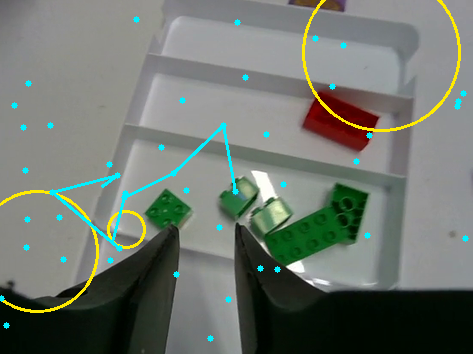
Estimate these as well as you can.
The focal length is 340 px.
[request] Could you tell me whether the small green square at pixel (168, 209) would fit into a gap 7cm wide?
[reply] Yes
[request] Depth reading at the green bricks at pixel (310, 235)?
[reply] 28.8cm.
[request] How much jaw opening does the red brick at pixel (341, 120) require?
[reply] 3.9cm or so.
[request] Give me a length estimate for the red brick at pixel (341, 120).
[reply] I'd guess 6.4cm.
